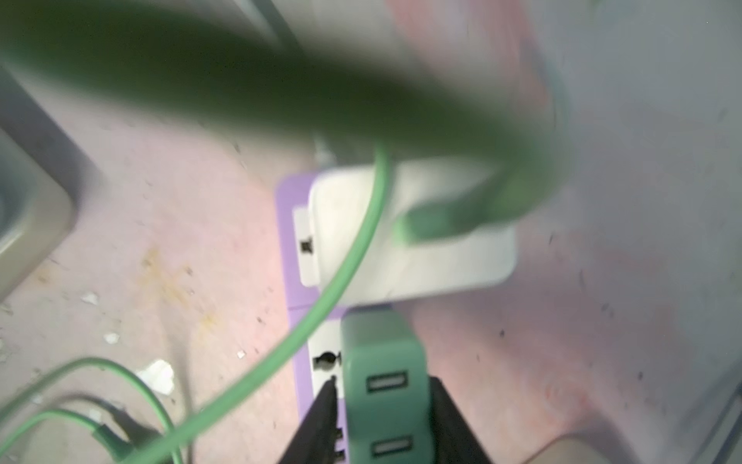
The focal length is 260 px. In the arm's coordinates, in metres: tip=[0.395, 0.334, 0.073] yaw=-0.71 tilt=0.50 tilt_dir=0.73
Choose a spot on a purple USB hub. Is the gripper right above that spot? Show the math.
Purple USB hub: pixel (292, 192)
Going straight down, the gripper lands at: (376, 389)
Error right in the image: about -0.044 m
Error up in the image: about 0.078 m
Image right, in the arm's axes = (cos(yaw), sin(yaw)) = (cos(-0.71), sin(-0.71)) = (0.758, -0.652)
Image up, in the arm's axes = (-sin(yaw), cos(yaw)) = (0.652, 0.758)
Move = error right * image right + error up * image up = -0.044 * (0.758, -0.652) + 0.078 * (0.652, 0.758) = (0.018, 0.088) m
New position = tip + move = (0.395, 0.334) + (0.018, 0.088) = (0.413, 0.422) m
Distance to move = sqrt(0.018^2 + 0.088^2) = 0.090 m
Lined up (within 0.02 m)? 0.090 >= 0.02, so no
